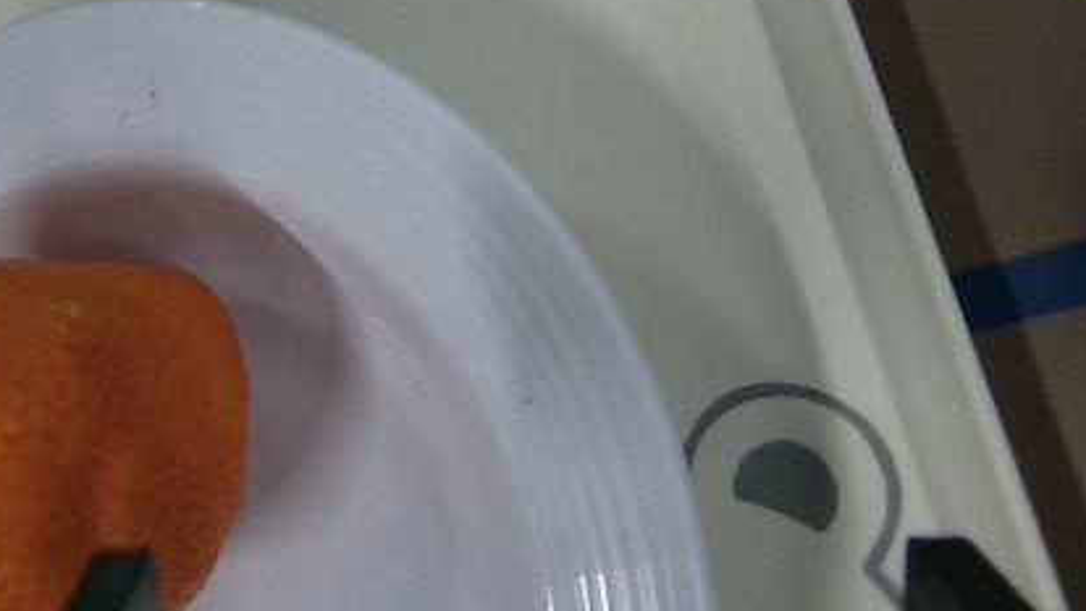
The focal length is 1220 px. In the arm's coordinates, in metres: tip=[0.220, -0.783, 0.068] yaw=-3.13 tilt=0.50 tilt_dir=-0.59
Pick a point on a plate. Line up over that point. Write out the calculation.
Plate: at (465, 567)
Spot straight below the gripper: (610, 523)
Gap right in the picture ≈ -0.034 m
Gap up in the picture ≈ -0.013 m
Picture right, in the arm's axes = (cos(yaw), sin(yaw)) = (cos(-3.13), sin(-3.13)) = (-1.000, -0.012)
Picture up, in the arm's axes = (-sin(yaw), cos(yaw)) = (0.012, -1.000)
Move = gap right × picture right + gap up × picture up = -0.034 × (-1.000, -0.012) + (-0.013) × (0.012, -1.000) = (0.034, 0.013) m
Goal = tip + move = (0.220, -0.783) + (0.034, 0.013) = (0.254, -0.770) m
Length of the move = √(0.034² + 0.013²) = 0.036 m
Lined up before moving (within 0.02 m)? 0.036 ≥ 0.02, so no
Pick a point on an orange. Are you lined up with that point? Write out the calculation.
Orange: at (35, 415)
Spot straight below the gripper: (610, 523)
Gap right in the picture ≈ -0.078 m
Gap up in the picture ≈ 0.019 m
Picture right, in the arm's axes = (cos(yaw), sin(yaw)) = (cos(-3.13), sin(-3.13)) = (-1.000, -0.012)
Picture up, in the arm's axes = (-sin(yaw), cos(yaw)) = (0.012, -1.000)
Move = gap right × picture right + gap up × picture up = -0.078 × (-1.000, -0.012) + 0.019 × (0.012, -1.000) = (0.078, -0.018) m
Goal = tip + move = (0.220, -0.783) + (0.078, -0.018) = (0.298, -0.801) m
Length of the move = √(0.078² + (-0.018)²) = 0.080 m
Lined up (within 0.02 m)? 0.080 ≥ 0.02, so no
